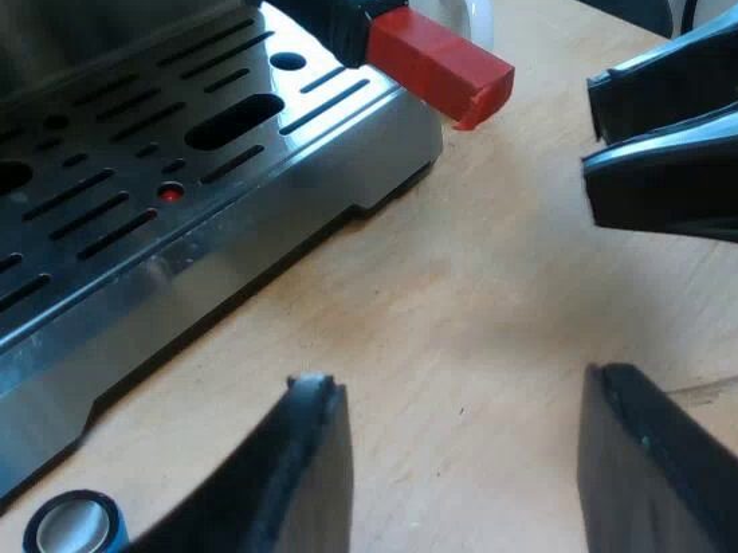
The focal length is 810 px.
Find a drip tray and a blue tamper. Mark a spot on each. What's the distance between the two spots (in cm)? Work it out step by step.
Drip tray: pixel (161, 164), depth ≈ 34.7 cm
Blue tamper: pixel (74, 526), depth ≈ 21.7 cm
Offset across the image ≈ 11.2 cm
Depth offset = 34.7 - 21.7 = 13.0 cm
Total distance = √(offset across the image² + depth offset²) = √(11.2² + 13.0²) = 17.2 cm
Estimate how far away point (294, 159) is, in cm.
36.3
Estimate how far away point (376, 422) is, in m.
0.337
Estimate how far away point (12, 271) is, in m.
0.293
